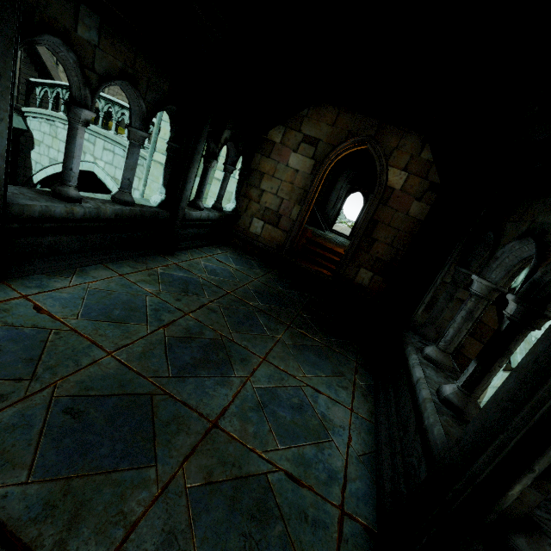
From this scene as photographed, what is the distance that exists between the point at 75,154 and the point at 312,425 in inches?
184

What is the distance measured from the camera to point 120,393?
2629 mm

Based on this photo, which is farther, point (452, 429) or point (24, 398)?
point (452, 429)

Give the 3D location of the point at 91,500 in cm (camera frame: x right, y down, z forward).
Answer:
(-123, 150, 184)

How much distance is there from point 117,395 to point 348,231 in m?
22.2

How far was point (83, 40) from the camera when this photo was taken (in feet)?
10.6

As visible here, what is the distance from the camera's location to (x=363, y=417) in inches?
144

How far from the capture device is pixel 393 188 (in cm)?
739

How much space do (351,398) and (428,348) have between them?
1270 mm

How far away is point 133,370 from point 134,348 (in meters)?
0.36

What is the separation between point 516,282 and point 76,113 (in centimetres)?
890

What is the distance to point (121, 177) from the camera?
4.72 m

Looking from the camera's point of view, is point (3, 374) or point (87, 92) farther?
point (87, 92)

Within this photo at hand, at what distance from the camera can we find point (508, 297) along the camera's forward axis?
8.45 ft

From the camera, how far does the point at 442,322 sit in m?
4.46

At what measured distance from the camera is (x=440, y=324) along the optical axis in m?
4.47

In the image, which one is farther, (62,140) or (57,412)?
(62,140)

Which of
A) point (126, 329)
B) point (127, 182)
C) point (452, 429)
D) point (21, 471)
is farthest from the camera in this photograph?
point (127, 182)

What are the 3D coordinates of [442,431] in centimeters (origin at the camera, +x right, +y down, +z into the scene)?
(144, 135, 238)

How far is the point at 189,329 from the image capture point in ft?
13.0

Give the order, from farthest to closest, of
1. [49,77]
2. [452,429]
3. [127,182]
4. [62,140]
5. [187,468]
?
[49,77] > [62,140] > [127,182] > [452,429] > [187,468]

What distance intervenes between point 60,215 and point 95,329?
5.48 feet

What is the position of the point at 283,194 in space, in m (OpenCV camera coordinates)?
(0.25, -2.47, 8.35)
